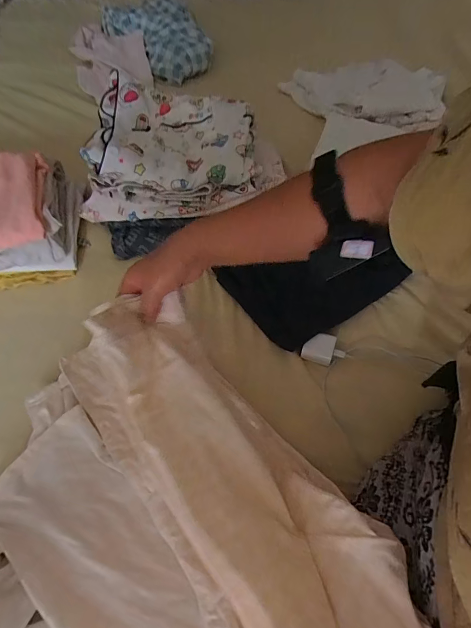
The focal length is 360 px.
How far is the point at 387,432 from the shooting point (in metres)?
0.467

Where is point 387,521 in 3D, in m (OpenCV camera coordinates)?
(0.137, 0.186, 0.327)

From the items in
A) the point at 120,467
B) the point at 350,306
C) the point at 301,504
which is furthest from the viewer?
the point at 350,306

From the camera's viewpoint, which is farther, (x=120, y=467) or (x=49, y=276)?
(x=49, y=276)

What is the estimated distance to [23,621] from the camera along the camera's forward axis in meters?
0.334

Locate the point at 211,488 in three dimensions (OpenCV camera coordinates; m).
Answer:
(-0.022, 0.159, 0.332)

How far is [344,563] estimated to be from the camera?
0.297 metres

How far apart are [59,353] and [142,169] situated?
30.3cm

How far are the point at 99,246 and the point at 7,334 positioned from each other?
0.203 meters

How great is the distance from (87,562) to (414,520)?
31.6 centimetres

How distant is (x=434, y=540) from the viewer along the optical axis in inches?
10.65

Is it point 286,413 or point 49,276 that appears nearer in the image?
point 286,413

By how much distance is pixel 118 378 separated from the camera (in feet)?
1.285

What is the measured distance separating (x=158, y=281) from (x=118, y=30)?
1.013 m

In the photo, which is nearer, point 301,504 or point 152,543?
point 301,504

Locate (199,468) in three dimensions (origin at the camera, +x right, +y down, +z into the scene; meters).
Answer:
(-0.035, 0.146, 0.346)

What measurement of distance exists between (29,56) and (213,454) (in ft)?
4.103

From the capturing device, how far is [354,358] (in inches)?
20.43

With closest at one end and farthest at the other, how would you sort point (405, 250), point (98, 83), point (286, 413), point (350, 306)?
1. point (405, 250)
2. point (286, 413)
3. point (350, 306)
4. point (98, 83)

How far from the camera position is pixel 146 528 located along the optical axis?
397 mm

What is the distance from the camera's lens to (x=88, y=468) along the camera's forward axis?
0.432 m

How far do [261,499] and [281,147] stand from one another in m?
0.997

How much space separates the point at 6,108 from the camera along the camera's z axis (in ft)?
2.977
